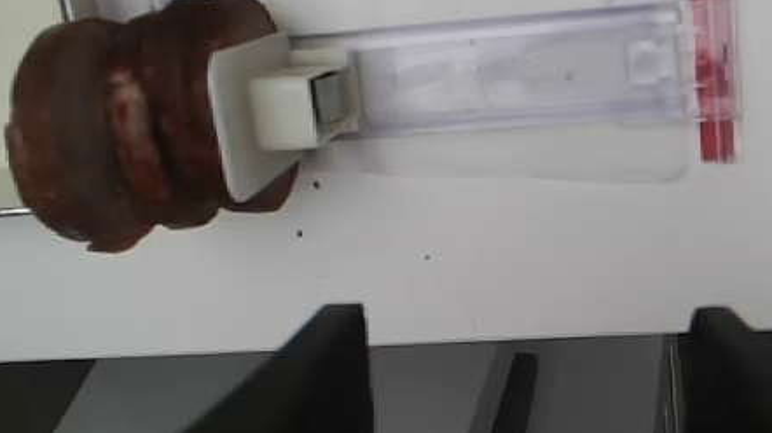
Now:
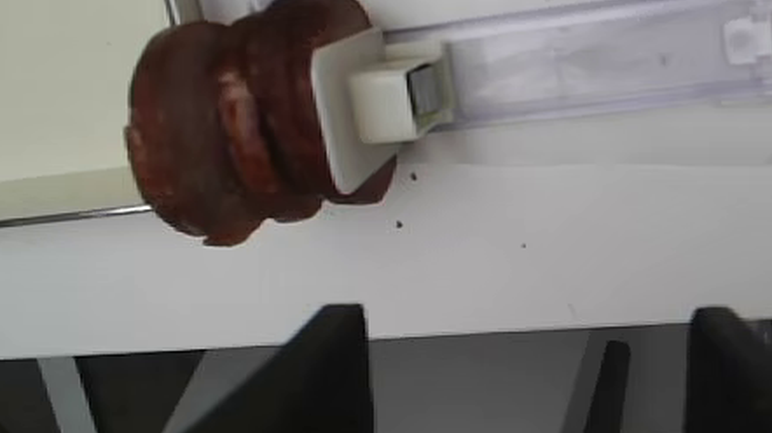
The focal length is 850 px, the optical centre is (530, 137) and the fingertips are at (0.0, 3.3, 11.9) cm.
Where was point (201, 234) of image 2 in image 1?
[85, 240]
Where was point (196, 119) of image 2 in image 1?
[83, 120]
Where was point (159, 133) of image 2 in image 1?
[43, 133]
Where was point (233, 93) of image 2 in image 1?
[124, 94]
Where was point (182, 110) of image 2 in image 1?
[69, 110]
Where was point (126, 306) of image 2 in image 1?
[5, 313]
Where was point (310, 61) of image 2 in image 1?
[207, 64]
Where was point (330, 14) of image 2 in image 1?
[232, 17]
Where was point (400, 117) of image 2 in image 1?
[302, 125]
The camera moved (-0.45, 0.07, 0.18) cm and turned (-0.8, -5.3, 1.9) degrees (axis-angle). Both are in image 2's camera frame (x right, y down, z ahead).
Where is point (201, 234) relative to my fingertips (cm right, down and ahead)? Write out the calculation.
Same point in image 1: (85, 240)
Lens distortion: small, but there's too little parallax to triangulate reliably
Estimated depth ≈ 22.6 cm
Right of the camera = (x − centre x) × depth / focal length = (201 − 530) × 22.6 / 850 = -8.7 cm
Down from the camera = (y − centre y) × depth / focal length = (234 − 137) × 22.6 / 850 = 2.6 cm
From the fingertips = (right, down, depth) − fingertips = (-8.7, 2.6, 22.6) − (0.0, 3.3, 11.9) = (-8.7, -0.7, 10.7) cm
If I closed now, would that point be between the fingertips? no
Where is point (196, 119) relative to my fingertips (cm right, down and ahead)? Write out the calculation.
Same point in image 1: (83, 120)
Lens distortion: small, but there's too little parallax to triangulate reliably
Estimated depth ≈ 21.8 cm
Right of the camera = (x − centre x) × depth / focal length = (196 − 530) × 21.8 / 850 = -8.6 cm
Down from the camera = (y − centre y) × depth / focal length = (119 − 137) × 21.8 / 850 = -0.5 cm
From the fingertips = (right, down, depth) − fingertips = (-8.6, -0.5, 21.8) − (0.0, 3.3, 11.9) = (-8.6, -3.8, 9.9) cm
If I closed now, would that point be between the fingertips? no
